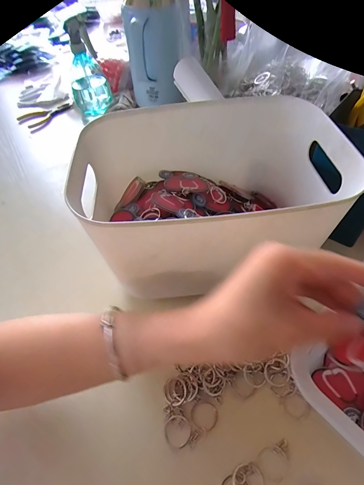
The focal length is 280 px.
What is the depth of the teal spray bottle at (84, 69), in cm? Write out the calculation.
Opposite edges: (65, 20), (102, 114)
Real span: about 21.5 cm
Apparent span = sqrt((102 - 65)^2 + (114 - 20)^2) = 101 px
Depth = focal length * real span / apparent span = 280 * 21.5 / 101 = 59.6 cm
